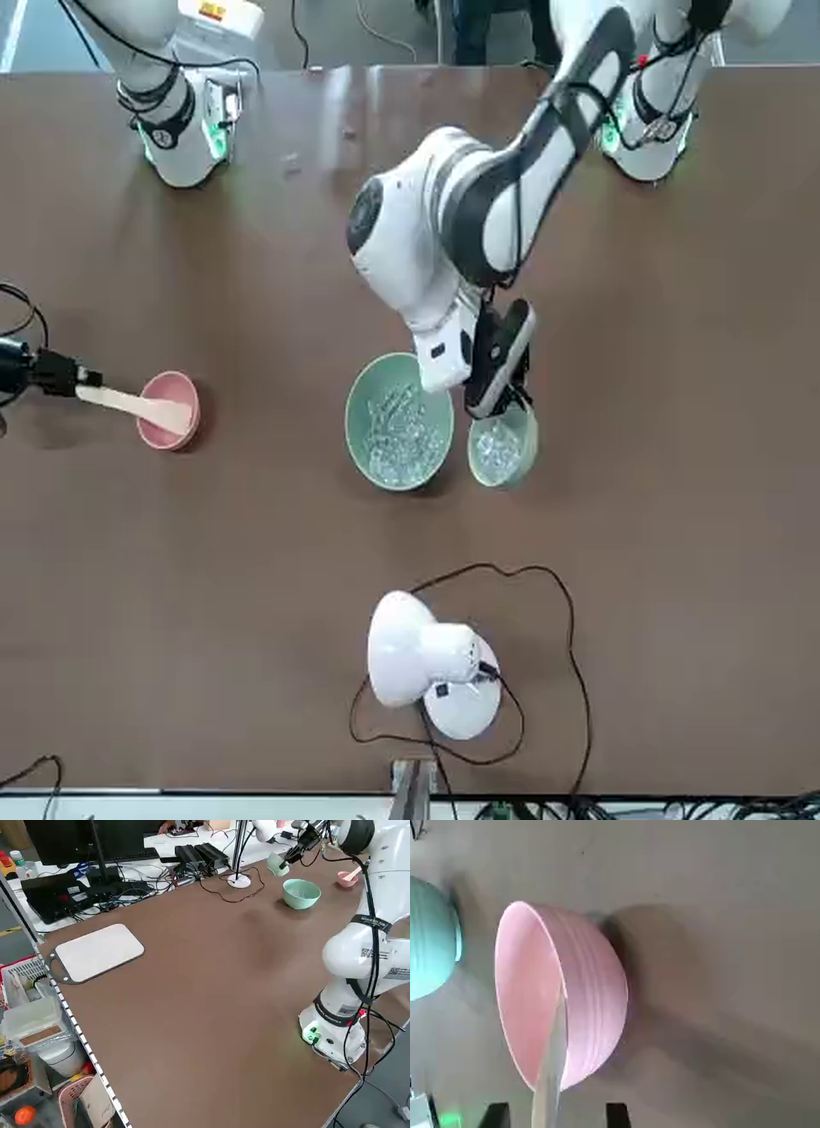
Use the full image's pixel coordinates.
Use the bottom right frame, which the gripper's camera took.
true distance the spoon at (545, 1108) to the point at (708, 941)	11.2 centimetres.
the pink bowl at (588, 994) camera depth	22.6 centimetres.
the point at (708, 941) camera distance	20.9 centimetres.
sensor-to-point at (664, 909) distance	23.4 centimetres.
